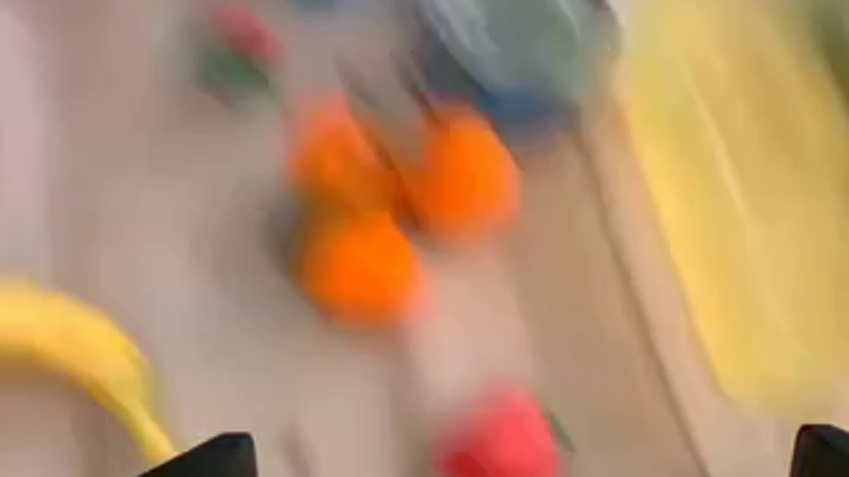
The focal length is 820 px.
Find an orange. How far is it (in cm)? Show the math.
Location: (360, 277)
Edge pixels: (300, 269), (420, 269)
Apparent size = 420 - 300 = 120 px
True size ≈ 4.3 cm
Distance from the camera = focal length × true size / apparent size = 820 × 4.3 / 120 = 29.4 cm
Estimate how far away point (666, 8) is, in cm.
30.5
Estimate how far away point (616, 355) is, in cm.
32.1
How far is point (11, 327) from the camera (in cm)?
26.6
